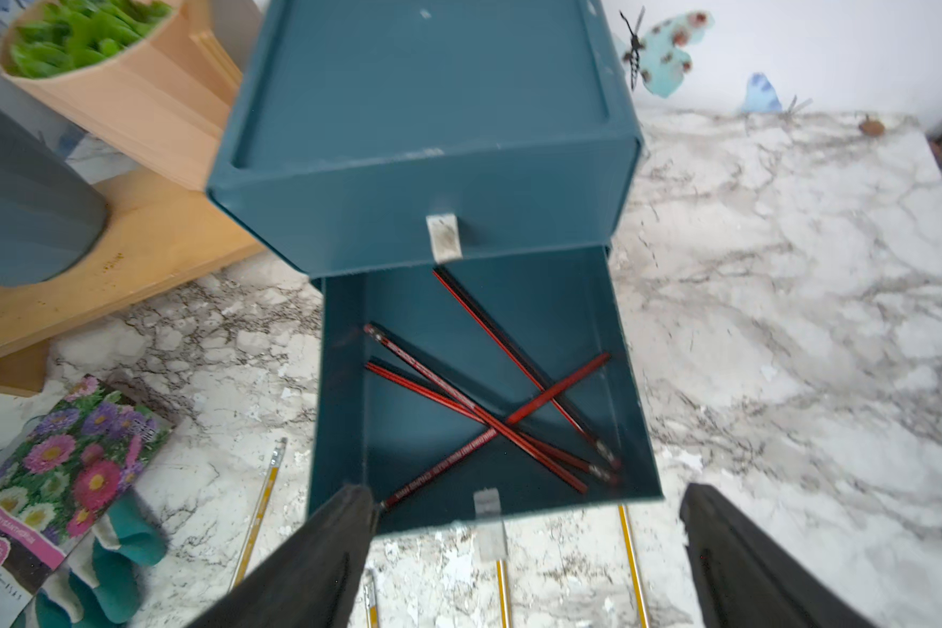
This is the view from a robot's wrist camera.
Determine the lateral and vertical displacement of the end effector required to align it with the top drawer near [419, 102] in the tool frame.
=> Left: 1.8 inches, up: 3.6 inches.
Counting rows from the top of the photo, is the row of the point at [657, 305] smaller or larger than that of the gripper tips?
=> Smaller.
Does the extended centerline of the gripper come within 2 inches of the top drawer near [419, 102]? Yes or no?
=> No.
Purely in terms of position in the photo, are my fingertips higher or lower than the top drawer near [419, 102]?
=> Lower.
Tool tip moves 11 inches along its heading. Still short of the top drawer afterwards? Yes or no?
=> No.
